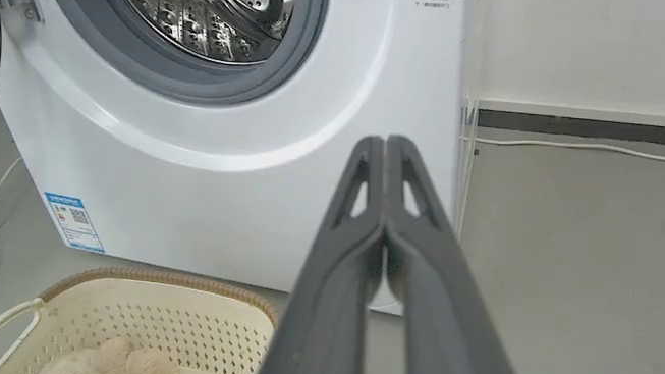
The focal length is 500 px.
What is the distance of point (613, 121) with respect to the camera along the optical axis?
96.5 centimetres

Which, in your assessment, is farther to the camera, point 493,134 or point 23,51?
point 493,134

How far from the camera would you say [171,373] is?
630mm

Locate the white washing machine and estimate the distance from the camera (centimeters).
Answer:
(213, 168), 62.2 centimeters

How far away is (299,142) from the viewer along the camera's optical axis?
1.859ft

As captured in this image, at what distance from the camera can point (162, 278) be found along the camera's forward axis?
24.02 inches

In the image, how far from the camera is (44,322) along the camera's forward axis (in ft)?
1.968

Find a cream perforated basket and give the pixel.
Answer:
(19,321)

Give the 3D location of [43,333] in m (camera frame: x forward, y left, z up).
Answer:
(0.601, 0.320, -0.161)

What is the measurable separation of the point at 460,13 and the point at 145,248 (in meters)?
0.579

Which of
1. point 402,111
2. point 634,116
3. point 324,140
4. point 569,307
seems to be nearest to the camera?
point 402,111

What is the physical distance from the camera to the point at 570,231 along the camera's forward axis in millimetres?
816

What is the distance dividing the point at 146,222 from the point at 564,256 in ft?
2.052

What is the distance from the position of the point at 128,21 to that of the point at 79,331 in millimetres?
375

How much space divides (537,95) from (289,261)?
63.3 cm

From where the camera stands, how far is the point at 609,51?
0.887 m

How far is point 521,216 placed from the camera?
85.5 centimetres

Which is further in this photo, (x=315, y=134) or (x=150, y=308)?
(x=150, y=308)

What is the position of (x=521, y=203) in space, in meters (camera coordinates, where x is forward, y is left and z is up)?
(0.880, -0.337, -0.029)
